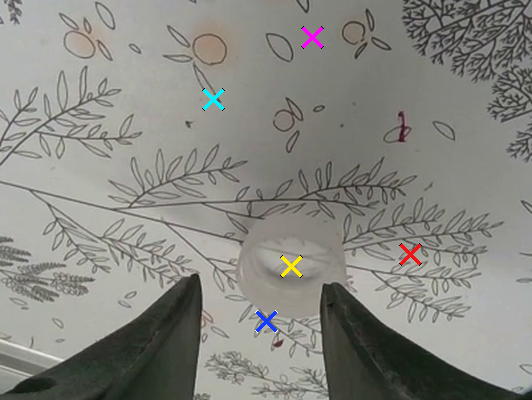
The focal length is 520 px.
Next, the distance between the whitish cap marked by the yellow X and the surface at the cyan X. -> 2.3 inches.
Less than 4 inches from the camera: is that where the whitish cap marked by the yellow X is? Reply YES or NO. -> NO.
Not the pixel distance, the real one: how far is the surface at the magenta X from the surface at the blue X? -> 3.9 inches.
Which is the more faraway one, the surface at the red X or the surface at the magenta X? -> The surface at the red X.
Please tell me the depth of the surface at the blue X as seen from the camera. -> 7.1 inches.
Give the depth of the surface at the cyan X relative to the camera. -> 5.5 inches.
